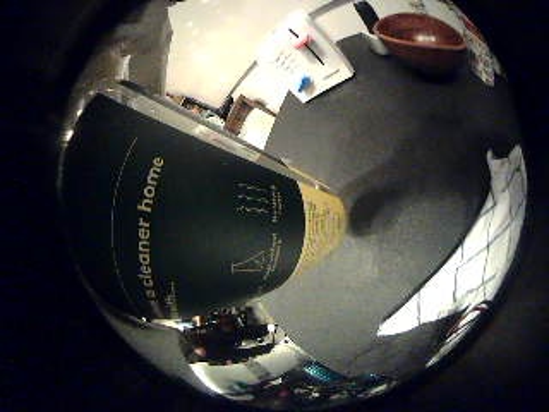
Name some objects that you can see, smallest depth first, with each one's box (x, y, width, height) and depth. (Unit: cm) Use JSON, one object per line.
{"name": "blue plastic object", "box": [297, 76, 15, 17], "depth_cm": 25.3}
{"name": "brown wicker basket", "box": [225, 94, 51, 42], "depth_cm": 95.4}

